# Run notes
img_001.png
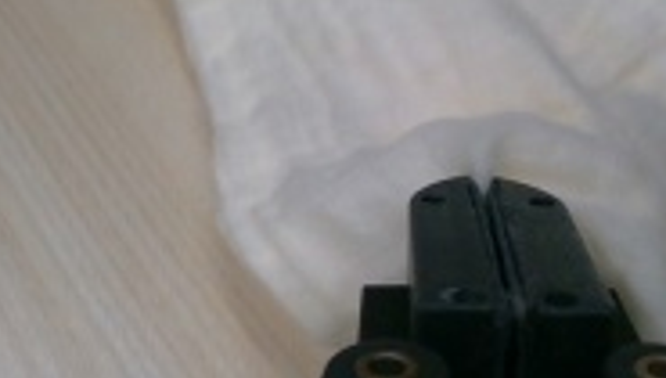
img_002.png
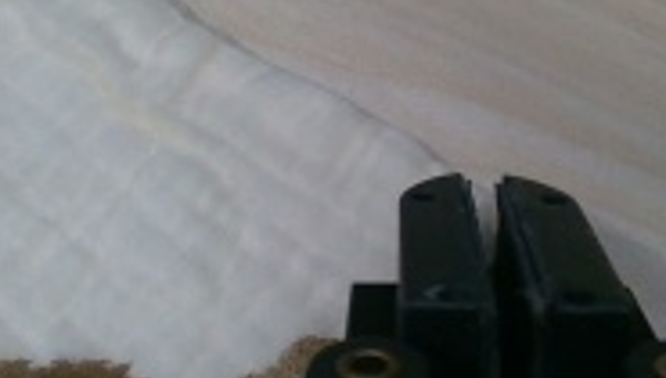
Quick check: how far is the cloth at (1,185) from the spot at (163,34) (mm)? 39
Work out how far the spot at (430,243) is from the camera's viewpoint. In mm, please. 85
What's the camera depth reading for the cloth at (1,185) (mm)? 138
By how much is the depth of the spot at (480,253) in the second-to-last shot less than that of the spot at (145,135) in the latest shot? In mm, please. 53
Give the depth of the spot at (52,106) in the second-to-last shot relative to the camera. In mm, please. 163
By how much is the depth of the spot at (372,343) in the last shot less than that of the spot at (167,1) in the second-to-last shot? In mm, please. 98
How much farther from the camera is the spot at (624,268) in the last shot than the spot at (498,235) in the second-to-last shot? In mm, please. 20
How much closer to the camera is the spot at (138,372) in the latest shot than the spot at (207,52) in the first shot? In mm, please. 36
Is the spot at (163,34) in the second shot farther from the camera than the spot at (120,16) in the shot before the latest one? No
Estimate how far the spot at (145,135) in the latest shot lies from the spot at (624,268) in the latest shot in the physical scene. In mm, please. 82
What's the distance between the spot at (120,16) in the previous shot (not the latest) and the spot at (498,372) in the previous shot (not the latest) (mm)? 126
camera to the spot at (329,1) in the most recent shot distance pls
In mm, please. 146
